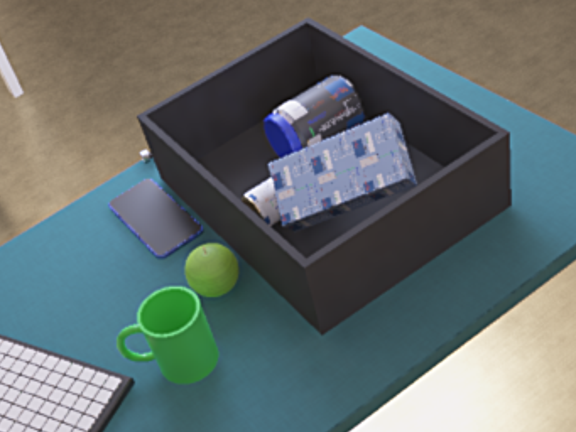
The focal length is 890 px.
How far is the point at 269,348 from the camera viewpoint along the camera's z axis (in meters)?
1.05

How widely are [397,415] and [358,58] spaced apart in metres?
0.89

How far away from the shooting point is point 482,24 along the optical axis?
2.79 m

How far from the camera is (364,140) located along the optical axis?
1.11 meters

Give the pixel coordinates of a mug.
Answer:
[176, 350]

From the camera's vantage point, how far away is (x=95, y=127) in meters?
2.81

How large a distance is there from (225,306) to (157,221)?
19.3 cm

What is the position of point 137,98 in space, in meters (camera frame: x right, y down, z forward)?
(-0.486, -0.380, 2.874)

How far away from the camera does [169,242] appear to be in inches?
47.47

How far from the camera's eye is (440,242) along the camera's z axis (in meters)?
1.10

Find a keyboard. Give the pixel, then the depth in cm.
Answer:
(0, 388), 106.3 cm

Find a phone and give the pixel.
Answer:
(156,218)

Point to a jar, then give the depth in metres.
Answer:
[315, 117], 1.235 metres

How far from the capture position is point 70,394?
3.406 feet

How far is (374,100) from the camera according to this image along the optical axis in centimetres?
127.9

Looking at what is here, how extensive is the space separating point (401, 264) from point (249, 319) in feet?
0.64

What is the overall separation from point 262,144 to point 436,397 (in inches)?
31.90

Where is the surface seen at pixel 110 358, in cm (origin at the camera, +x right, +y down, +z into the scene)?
(-21.8, 17.6, 108.8)
